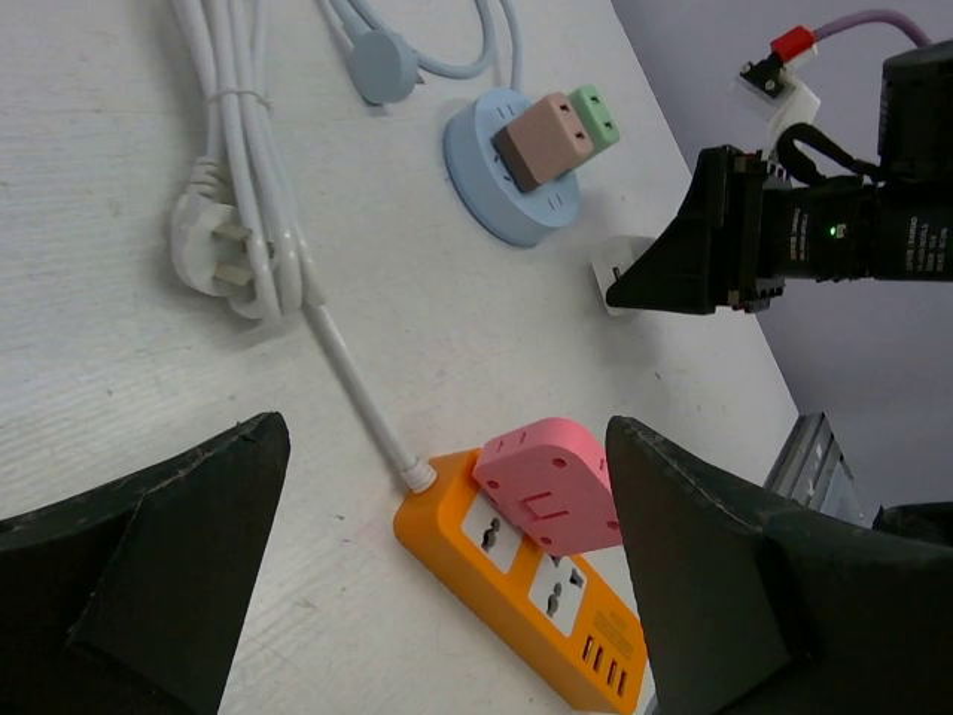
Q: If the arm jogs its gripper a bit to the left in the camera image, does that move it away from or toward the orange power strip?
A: Away from.
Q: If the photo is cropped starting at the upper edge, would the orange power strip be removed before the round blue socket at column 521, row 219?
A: No.
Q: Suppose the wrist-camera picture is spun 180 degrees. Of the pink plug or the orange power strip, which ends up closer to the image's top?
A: The orange power strip.
